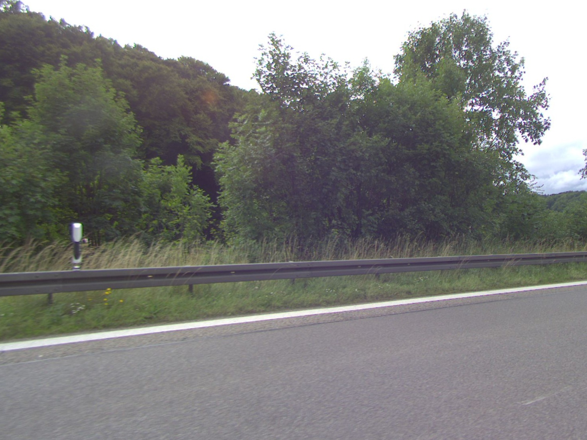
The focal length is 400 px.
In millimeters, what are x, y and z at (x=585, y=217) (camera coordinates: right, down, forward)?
(12413, -103, 15794)

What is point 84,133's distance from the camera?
510 inches

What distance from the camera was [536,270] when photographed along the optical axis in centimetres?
1031

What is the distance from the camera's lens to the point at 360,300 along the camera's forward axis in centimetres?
738

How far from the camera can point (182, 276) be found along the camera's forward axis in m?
6.71

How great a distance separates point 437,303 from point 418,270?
229 centimetres

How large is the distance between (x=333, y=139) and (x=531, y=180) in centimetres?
1150

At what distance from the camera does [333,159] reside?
10266 millimetres

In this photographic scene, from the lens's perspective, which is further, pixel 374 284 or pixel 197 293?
pixel 374 284

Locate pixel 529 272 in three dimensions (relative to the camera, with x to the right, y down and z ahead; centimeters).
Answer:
(629, 135, 1000)

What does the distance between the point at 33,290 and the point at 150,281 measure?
1.48 m

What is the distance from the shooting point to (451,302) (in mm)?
7106

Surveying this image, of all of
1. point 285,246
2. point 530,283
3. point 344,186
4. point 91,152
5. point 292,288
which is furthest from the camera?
point 91,152

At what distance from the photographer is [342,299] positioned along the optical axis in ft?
23.9

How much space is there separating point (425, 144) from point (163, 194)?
10.5m

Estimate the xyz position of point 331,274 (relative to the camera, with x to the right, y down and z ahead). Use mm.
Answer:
(830, 1153, 8570)

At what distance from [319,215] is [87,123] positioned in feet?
25.5

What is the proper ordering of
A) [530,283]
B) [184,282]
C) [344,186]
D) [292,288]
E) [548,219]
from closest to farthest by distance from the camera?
[184,282] → [292,288] → [530,283] → [344,186] → [548,219]

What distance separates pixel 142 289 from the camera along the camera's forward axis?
6578 mm

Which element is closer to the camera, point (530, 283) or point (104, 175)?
point (530, 283)

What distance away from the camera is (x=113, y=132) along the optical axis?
44.0ft

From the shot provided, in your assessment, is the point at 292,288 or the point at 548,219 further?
the point at 548,219

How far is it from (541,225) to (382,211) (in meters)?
9.34
